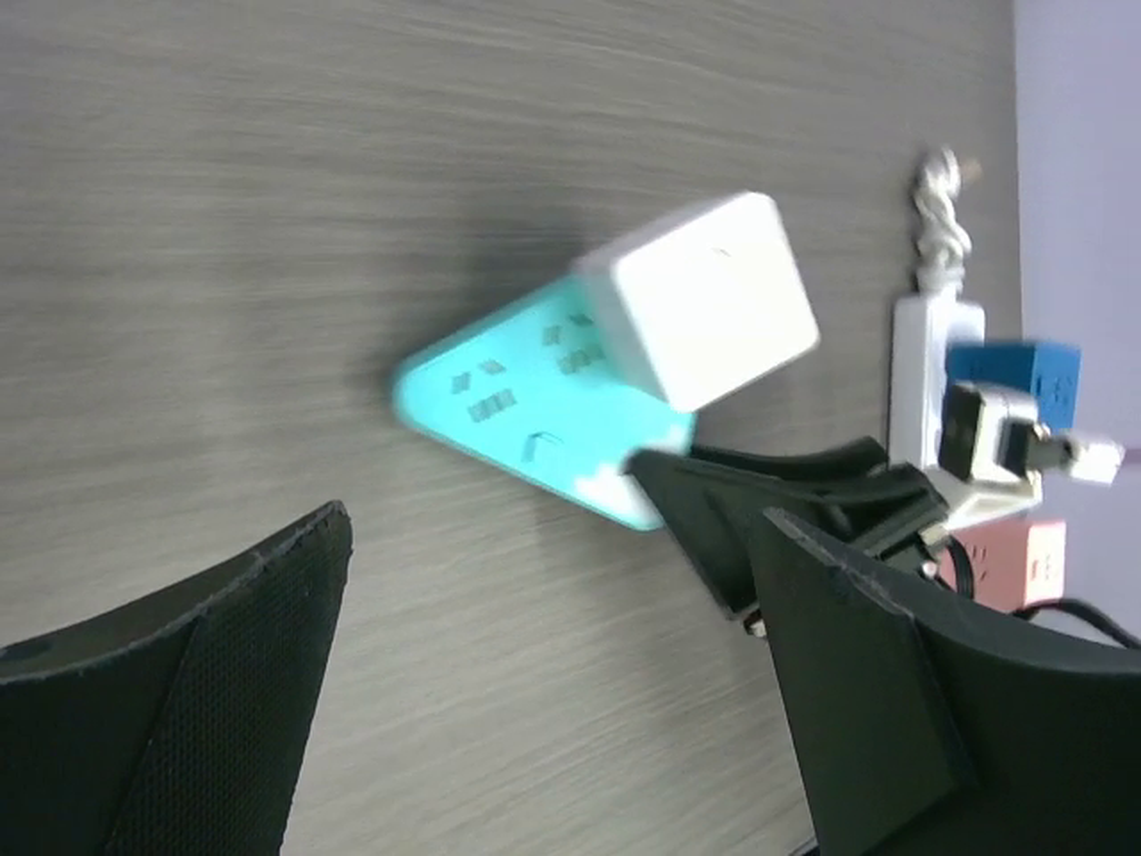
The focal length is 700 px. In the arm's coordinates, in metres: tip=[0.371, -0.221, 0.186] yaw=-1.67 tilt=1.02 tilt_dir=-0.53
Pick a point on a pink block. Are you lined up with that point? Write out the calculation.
Pink block: at (1017, 553)
Spot straight below the gripper: (328, 478)
Error right in the image ≈ 0.426 m
Error up in the image ≈ -0.059 m
Image right, in the arm's axes = (cos(yaw), sin(yaw)) = (cos(-1.67), sin(-1.67)) = (-0.099, -0.995)
Image up, in the arm's axes = (-sin(yaw), cos(yaw)) = (0.995, -0.099)
Move = error right × image right + error up × image up = 0.426 × (-0.099, -0.995) + (-0.059) × (0.995, -0.099) = (-0.101, -0.418) m
New position = tip + move = (0.371, -0.221) + (-0.101, -0.418) = (0.270, -0.639) m
Distance to move = √((-0.101)² + (-0.418)²) = 0.430 m
Lined up (within 0.02 m)? 0.430 ≥ 0.02, so no
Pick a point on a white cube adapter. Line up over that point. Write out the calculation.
White cube adapter: at (699, 302)
Spot straight below the gripper: (328, 478)
Error right in the image ≈ 0.087 m
Error up in the image ≈ 0.063 m
Image right, in the arm's axes = (cos(yaw), sin(yaw)) = (cos(-1.67), sin(-1.67)) = (-0.099, -0.995)
Image up, in the arm's axes = (-sin(yaw), cos(yaw)) = (0.995, -0.099)
Move = error right × image right + error up × image up = 0.087 × (-0.099, -0.995) + 0.063 × (0.995, -0.099) = (0.054, -0.093) m
New position = tip + move = (0.371, -0.221) + (0.054, -0.093) = (0.425, -0.314) m
Distance to move = √(0.054² + (-0.093)²) = 0.108 m
Lined up to begin with (within 0.02 m)? 0.108 ≥ 0.02, so no
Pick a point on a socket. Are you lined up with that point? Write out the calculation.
Socket: at (933, 321)
Spot straight below the gripper: (328, 478)
Error right in the image ≈ 0.408 m
Error up in the image ≈ 0.100 m
Image right, in the arm's axes = (cos(yaw), sin(yaw)) = (cos(-1.67), sin(-1.67)) = (-0.099, -0.995)
Image up, in the arm's axes = (-sin(yaw), cos(yaw)) = (0.995, -0.099)
Move = error right × image right + error up × image up = 0.408 × (-0.099, -0.995) + 0.100 × (0.995, -0.099) = (0.059, -0.416) m
New position = tip + move = (0.371, -0.221) + (0.059, -0.416) = (0.430, -0.637) m
Distance to move = √(0.059² + (-0.416)²) = 0.420 m
Lined up (within 0.02 m)? 0.420 ≥ 0.02, so no
